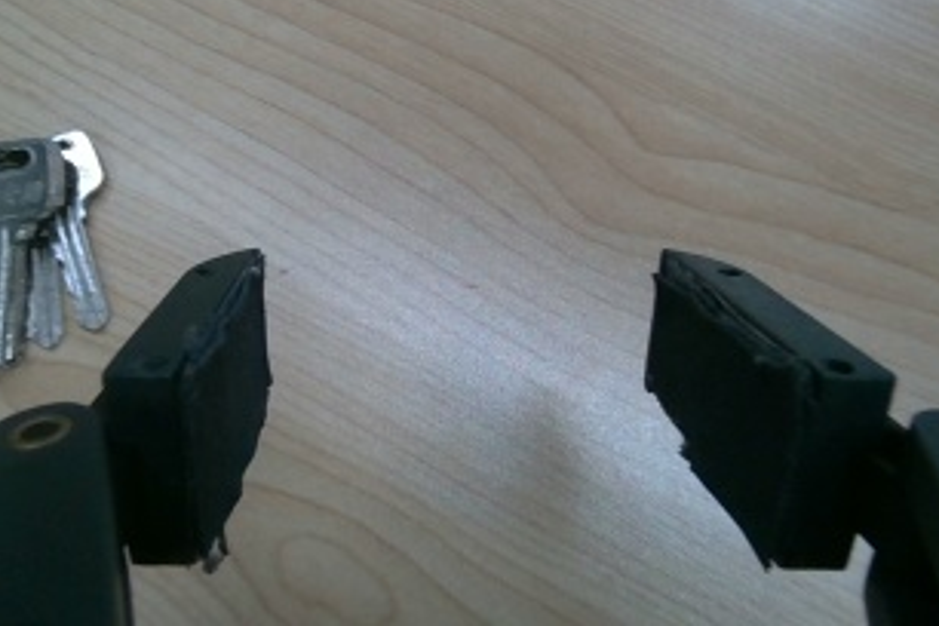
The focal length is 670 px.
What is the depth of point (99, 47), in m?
0.178
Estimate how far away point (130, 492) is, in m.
0.069
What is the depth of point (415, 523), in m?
0.132
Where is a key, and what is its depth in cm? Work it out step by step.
Pixel: (7, 188)
Edge pixels: (6, 142), (6, 366)
Span in pixels = 366 - 142 = 224 px
Actual span ≈ 5.1 cm
Depth = focal length * actual span / span in pixels = 670 * 5.1 / 224 = 15.3 cm
